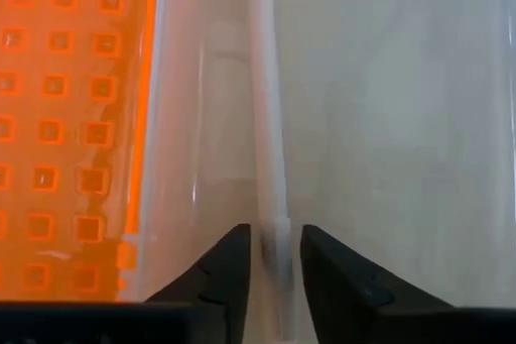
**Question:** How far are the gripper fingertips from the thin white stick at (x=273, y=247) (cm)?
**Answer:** 0.5cm

